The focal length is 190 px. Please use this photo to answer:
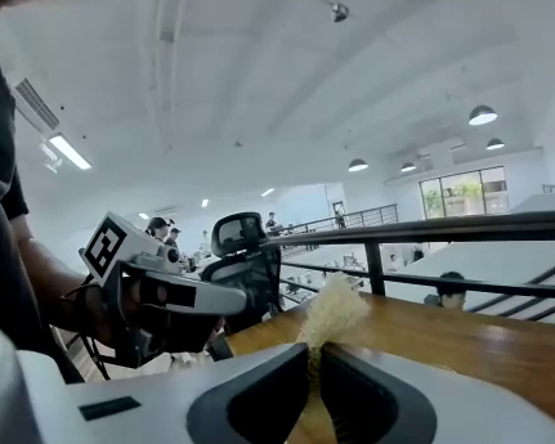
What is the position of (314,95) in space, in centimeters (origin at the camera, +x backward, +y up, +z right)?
(-374.9, 268.4, 68.9)

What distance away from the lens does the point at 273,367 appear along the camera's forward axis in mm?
72

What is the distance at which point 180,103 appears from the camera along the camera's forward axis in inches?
124.43

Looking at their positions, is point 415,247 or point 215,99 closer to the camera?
point 215,99

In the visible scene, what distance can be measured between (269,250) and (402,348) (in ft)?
2.802

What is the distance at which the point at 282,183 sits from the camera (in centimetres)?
545.7

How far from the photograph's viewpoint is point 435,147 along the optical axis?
15.729 ft

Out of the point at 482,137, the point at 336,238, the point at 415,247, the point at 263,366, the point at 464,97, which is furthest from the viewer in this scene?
the point at 415,247

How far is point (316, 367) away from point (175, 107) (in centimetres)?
424.1

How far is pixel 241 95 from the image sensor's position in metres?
3.439

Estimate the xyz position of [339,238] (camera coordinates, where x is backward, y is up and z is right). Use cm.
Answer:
(-98.4, -8.5, 32.5)

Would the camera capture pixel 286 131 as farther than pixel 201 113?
Yes

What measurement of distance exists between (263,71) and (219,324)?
3.805 m

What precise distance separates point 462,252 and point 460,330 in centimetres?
182.5

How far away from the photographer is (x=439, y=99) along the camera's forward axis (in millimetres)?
3303

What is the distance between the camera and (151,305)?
176 millimetres

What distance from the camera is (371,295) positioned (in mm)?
735

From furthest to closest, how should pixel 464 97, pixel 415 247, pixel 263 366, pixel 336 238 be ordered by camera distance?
1. pixel 415 247
2. pixel 464 97
3. pixel 336 238
4. pixel 263 366

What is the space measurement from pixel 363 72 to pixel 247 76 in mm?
2106

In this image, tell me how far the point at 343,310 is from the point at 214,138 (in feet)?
17.034

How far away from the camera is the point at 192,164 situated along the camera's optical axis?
4.559 meters

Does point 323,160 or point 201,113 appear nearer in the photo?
point 201,113

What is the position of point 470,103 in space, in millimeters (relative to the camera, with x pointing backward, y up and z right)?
(-3019, 3188, 4494)
